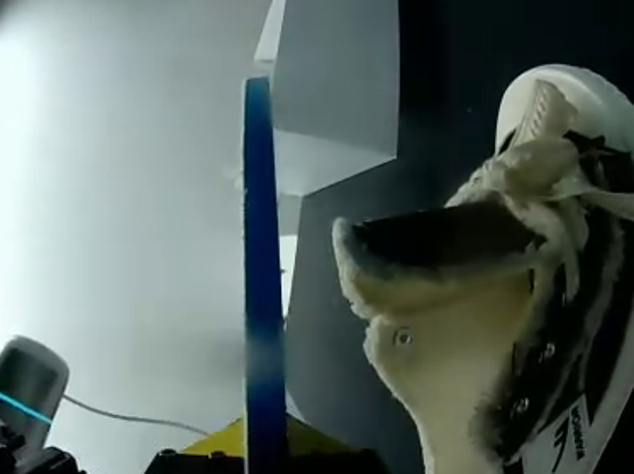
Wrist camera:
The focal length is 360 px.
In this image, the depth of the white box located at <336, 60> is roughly 359 millimeters.
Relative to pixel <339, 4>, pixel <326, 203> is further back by 218 millimeters.
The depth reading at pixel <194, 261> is 1476 millimeters.
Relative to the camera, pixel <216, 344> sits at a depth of 1500 millimeters.
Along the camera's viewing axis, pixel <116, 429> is 1276 millimeters out.
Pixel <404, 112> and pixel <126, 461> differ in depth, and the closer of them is pixel <404, 112>.
